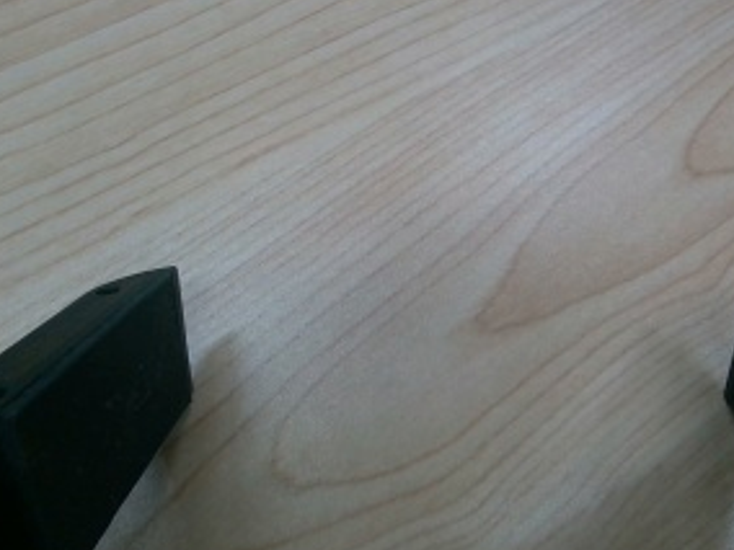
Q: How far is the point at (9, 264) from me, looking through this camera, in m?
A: 0.111m
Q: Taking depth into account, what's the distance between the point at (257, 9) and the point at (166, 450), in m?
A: 0.103m
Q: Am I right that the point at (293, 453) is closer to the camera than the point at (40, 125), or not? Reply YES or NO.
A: YES
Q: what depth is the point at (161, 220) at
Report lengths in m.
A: 0.113m
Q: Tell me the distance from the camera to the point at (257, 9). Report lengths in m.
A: 0.138m
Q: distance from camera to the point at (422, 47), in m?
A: 0.130m
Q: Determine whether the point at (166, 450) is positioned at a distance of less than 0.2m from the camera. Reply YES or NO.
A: YES
